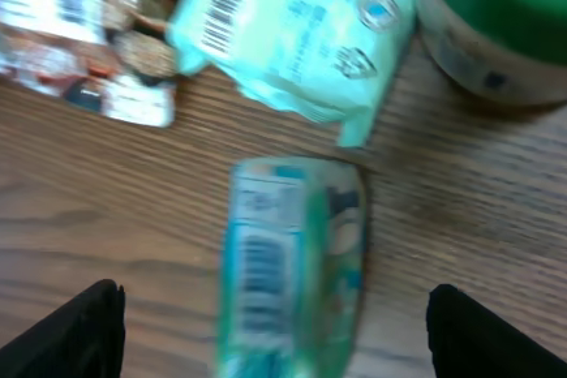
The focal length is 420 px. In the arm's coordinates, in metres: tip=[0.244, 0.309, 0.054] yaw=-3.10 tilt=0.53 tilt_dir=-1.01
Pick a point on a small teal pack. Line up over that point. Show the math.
Small teal pack: at (291, 269)
Spot straight below the gripper: (295, 294)
Error right in the image ~ -0.002 m
Error up in the image ~ 0.006 m
Image right, in the arm's axes = (cos(yaw), sin(yaw)) = (cos(-3.10), sin(-3.10)) = (-0.999, -0.042)
Image up, in the arm's axes = (-sin(yaw), cos(yaw)) = (0.042, -0.999)
Move = error right * image right + error up * image up = -0.002 * (-0.999, -0.042) + 0.006 * (0.042, -0.999) = (0.002, -0.006) m
Goal = tip + move = (0.244, 0.309) + (0.002, -0.006) = (0.246, 0.303) m
Length of the move = sqrt(0.002**2 + (-0.006)**2) = 0.006 m
Lined up to begin with (within 0.02 m)? 0.006 < 0.02, so yes
